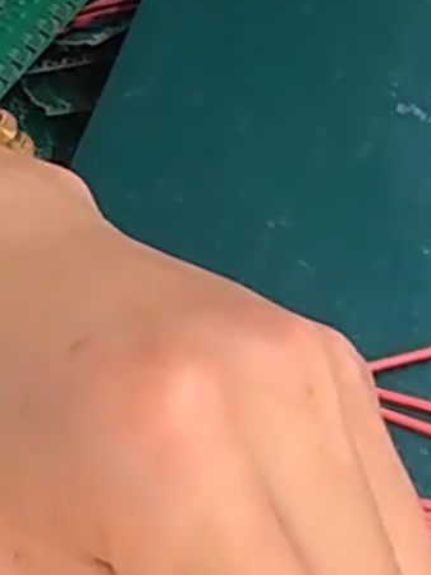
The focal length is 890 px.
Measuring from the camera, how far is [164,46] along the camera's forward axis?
30.1 centimetres

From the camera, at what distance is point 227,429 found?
4.21 inches

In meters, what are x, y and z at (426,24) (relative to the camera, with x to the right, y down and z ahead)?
(0.071, -0.088, 0.297)

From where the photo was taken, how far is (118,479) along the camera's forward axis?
10.7cm

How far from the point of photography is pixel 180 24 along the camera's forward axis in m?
0.304

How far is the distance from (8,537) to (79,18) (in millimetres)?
490

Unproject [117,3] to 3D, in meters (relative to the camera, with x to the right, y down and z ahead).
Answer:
(-0.065, -0.188, 0.575)

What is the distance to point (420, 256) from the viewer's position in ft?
0.810

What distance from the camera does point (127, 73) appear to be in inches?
11.61

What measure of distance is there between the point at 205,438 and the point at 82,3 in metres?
0.510

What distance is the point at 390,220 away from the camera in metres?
0.253

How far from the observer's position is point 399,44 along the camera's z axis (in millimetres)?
294

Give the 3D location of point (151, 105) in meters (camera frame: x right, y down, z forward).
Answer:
(-0.021, -0.060, 0.291)

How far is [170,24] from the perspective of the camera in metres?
0.303
